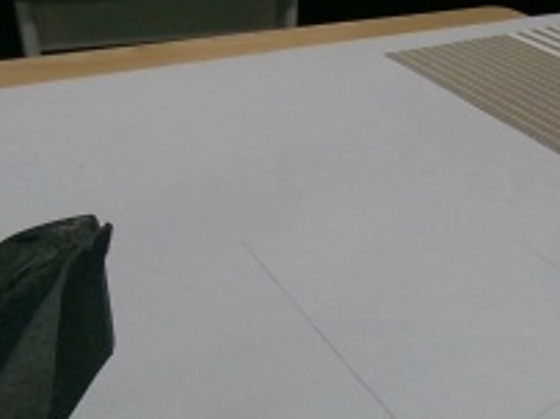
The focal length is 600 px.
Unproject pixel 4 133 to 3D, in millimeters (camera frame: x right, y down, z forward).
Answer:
(-152, -42, 351)

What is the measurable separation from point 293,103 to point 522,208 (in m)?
0.17

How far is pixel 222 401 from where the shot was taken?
0.676 feet

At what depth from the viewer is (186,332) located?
0.760 ft

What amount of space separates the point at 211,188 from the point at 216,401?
0.437 feet

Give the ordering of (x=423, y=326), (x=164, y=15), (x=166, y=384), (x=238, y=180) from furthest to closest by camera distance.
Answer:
(x=164, y=15), (x=238, y=180), (x=423, y=326), (x=166, y=384)

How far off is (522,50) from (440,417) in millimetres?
417

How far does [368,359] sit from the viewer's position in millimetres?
223

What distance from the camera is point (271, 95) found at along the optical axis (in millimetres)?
413

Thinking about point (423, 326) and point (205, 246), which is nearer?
point (423, 326)

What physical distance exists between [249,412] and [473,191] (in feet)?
0.60

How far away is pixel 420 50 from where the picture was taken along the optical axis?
50.1 centimetres

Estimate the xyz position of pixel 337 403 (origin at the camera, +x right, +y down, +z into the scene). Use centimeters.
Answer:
(2.0, 6.7, 20.6)

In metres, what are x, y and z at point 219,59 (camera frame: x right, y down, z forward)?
(-0.048, -0.122, 0.496)

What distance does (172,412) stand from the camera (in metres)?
0.20

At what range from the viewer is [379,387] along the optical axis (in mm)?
212

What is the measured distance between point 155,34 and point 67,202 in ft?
4.92

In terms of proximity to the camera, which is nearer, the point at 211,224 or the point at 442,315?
the point at 442,315

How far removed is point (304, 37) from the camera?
54.4 centimetres

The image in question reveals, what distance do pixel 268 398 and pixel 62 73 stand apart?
1.121 ft

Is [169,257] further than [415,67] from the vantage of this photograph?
No

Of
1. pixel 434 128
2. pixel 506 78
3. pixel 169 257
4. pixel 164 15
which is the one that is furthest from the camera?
pixel 164 15

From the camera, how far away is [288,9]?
1.80 metres
